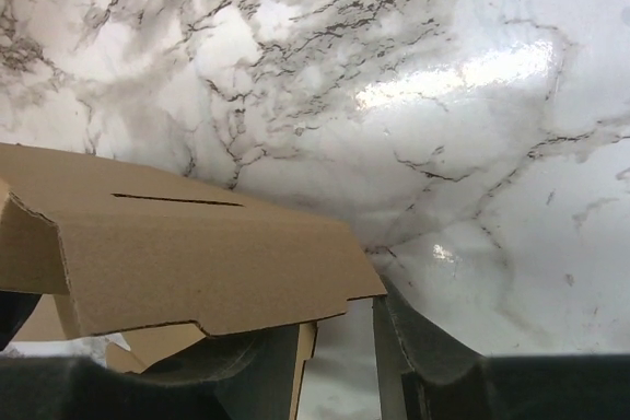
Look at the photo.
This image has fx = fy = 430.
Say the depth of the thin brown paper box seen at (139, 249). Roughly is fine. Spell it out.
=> four inches
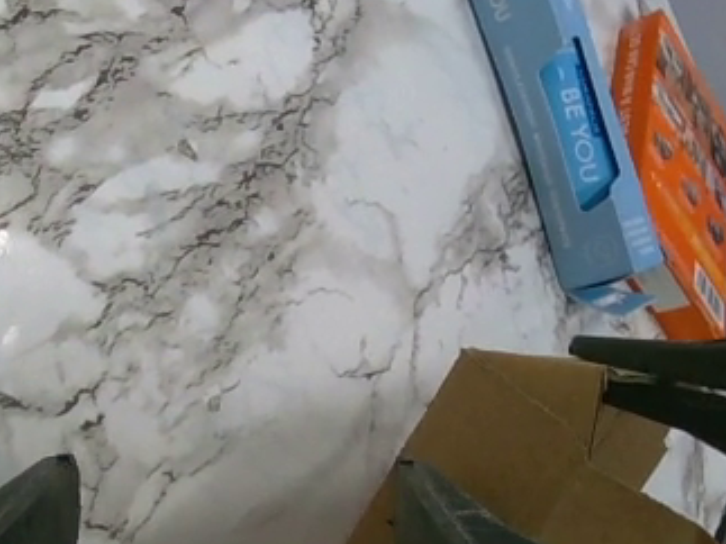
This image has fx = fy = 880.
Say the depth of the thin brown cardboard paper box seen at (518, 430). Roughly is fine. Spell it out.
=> six inches
